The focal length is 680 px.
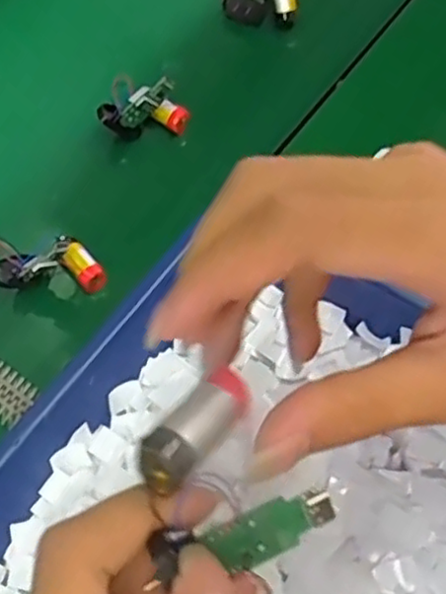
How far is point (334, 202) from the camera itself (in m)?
0.165

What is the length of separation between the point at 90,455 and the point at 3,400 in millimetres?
65

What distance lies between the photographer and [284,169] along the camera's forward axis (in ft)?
0.575

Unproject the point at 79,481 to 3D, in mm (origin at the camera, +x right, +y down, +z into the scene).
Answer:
(-73, 93, 347)

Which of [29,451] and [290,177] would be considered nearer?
[290,177]

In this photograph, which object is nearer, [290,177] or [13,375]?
[290,177]

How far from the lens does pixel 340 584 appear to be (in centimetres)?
32.3

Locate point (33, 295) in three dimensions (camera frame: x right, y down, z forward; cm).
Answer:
(-12.0, -0.1, 42.8)

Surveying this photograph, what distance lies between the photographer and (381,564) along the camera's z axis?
323 mm

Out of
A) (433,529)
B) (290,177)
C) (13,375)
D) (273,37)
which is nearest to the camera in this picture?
(290,177)

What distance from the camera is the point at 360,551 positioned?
32.8 cm

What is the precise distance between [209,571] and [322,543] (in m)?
0.176

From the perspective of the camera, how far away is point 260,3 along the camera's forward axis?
0.496m

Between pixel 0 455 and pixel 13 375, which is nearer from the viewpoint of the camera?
pixel 0 455

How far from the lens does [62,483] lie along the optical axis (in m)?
0.347

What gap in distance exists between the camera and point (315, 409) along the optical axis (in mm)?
174

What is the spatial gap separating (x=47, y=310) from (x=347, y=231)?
30.3 centimetres

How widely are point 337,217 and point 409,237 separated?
0.056 feet

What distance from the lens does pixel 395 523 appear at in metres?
0.325

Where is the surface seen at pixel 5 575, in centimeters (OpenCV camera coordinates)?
(-10.6, 13.5, 33.2)

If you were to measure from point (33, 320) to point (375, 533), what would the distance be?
23.3 centimetres

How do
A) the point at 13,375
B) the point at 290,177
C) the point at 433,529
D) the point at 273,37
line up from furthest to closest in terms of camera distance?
1. the point at 273,37
2. the point at 13,375
3. the point at 433,529
4. the point at 290,177

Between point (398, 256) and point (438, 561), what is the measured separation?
0.697 feet
